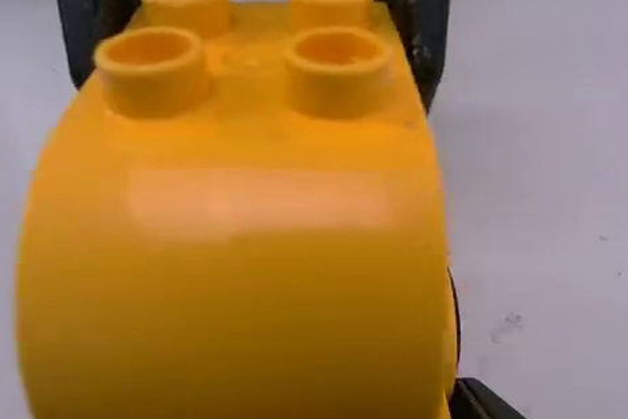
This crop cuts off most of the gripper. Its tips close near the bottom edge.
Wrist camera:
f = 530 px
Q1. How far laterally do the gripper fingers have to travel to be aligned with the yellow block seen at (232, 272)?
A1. Left by 0.5 cm

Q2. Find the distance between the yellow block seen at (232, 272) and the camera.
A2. 4.0 cm

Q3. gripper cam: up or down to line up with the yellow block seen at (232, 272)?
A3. Up

